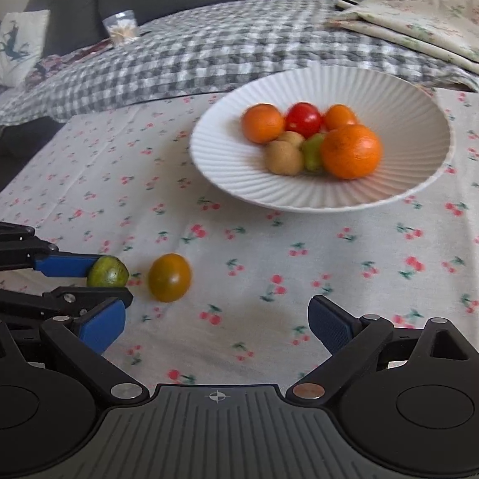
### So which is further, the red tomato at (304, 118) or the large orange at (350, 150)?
the red tomato

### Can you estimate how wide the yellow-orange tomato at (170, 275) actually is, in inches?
1.2 inches

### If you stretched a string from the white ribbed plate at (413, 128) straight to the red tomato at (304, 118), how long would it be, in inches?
3.6 inches

